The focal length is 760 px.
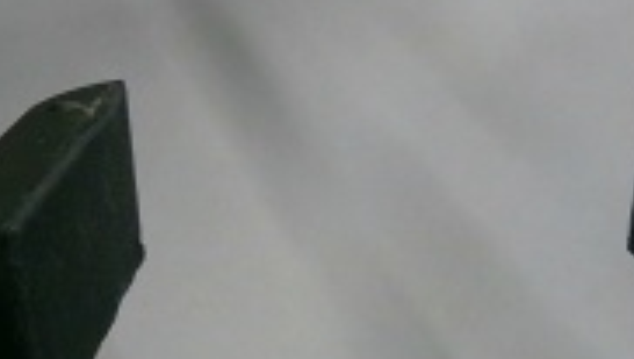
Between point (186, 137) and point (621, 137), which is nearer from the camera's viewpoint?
point (621, 137)

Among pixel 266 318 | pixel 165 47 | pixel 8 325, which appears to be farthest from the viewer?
pixel 165 47

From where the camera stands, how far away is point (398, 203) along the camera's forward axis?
0.663ft

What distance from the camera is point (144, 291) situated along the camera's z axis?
0.199m

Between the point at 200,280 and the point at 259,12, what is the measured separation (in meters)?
0.103

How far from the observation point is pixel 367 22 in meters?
0.247

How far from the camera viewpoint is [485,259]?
187 millimetres

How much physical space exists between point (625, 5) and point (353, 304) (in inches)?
5.15

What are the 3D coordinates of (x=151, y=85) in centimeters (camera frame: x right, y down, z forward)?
(-5.3, -3.1, 24.4)

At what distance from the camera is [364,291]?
188 millimetres

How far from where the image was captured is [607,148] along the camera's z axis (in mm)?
202

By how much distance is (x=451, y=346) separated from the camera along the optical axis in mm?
176

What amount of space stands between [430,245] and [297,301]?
3.6cm

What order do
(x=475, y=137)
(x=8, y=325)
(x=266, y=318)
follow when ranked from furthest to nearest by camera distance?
1. (x=475, y=137)
2. (x=266, y=318)
3. (x=8, y=325)

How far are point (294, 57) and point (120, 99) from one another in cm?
14.7

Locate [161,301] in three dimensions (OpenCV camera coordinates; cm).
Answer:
(-3.9, 3.1, 19.6)

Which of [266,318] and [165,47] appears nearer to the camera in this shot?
[266,318]

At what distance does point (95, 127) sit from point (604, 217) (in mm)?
140

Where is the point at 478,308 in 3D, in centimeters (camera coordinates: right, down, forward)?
(3.9, 3.0, 18.0)

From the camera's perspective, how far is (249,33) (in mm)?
252

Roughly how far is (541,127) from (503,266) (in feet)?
0.151

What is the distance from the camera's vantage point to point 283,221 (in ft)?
0.671

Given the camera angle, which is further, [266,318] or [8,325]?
[266,318]
